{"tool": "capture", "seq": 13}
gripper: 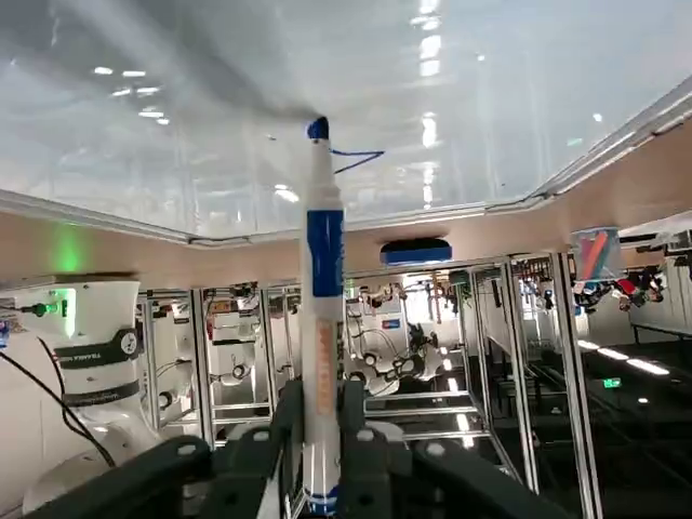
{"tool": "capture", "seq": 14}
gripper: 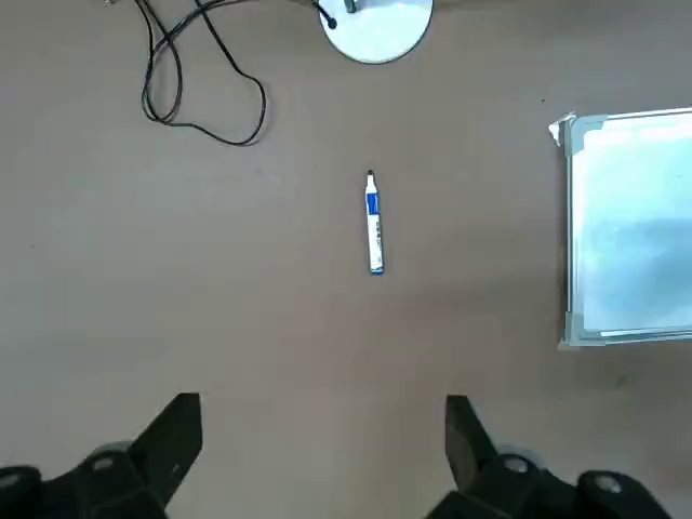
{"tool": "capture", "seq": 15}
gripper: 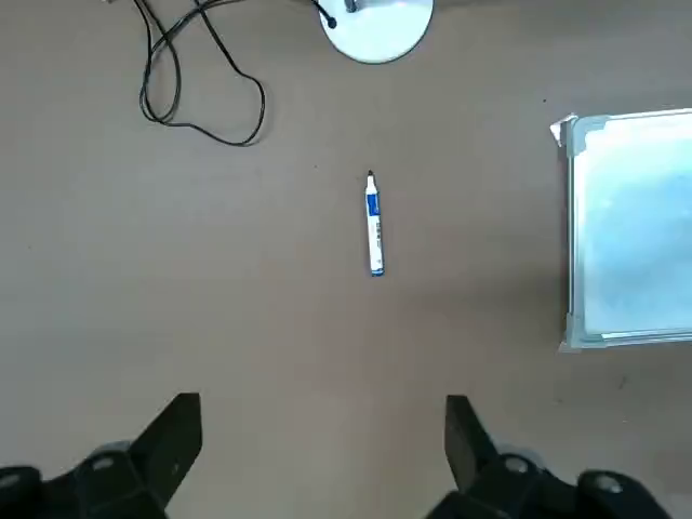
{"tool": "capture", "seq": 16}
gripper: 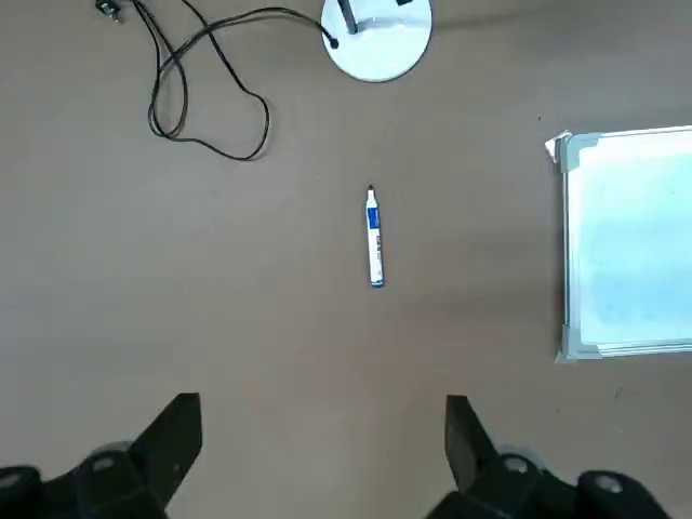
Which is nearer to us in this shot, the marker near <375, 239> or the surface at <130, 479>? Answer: the surface at <130, 479>
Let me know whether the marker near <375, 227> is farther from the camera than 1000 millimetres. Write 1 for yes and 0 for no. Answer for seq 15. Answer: 0
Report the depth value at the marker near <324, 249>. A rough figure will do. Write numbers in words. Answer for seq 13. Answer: one hundred thirty-one millimetres
